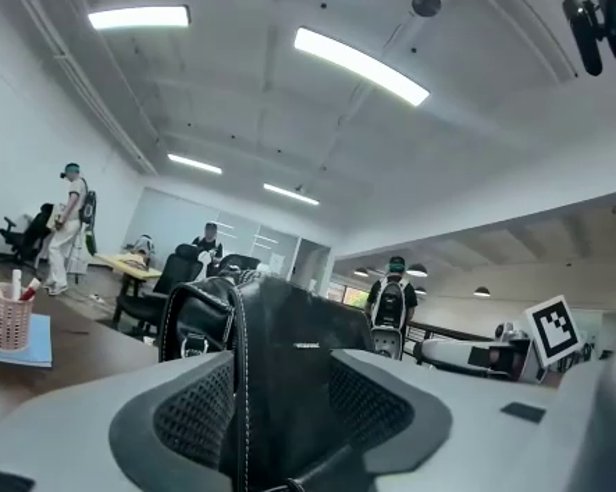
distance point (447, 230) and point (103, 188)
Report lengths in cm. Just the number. 597.9
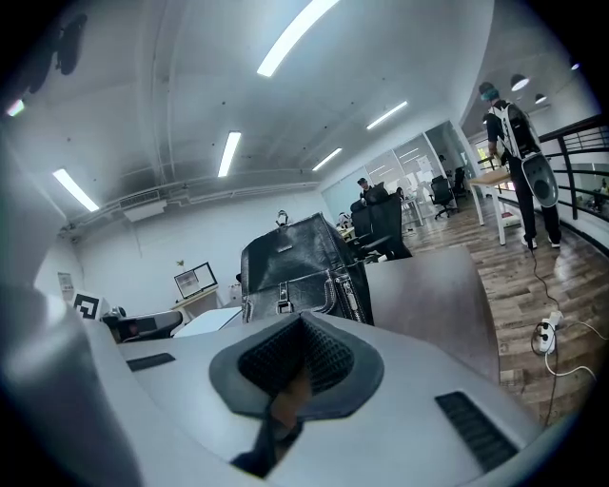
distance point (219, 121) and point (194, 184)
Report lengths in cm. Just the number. 162.7
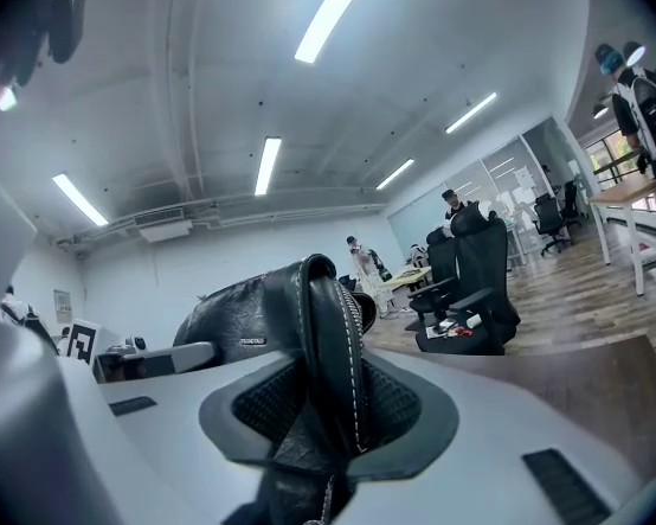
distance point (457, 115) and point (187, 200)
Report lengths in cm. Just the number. 627.2
